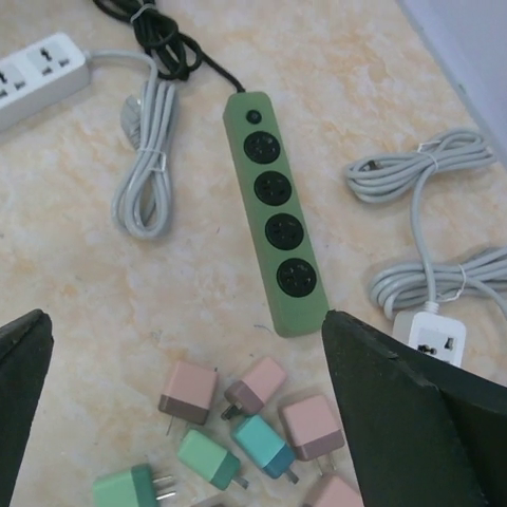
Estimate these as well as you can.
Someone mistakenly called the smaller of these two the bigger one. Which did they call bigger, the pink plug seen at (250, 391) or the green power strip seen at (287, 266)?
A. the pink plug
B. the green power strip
A.

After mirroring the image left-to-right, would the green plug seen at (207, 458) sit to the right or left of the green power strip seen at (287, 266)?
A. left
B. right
B.

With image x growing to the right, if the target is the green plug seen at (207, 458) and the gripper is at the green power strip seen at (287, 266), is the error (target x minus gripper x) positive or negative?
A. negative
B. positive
A.

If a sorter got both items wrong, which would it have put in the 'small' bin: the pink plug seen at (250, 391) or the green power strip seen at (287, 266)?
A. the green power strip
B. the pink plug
A.

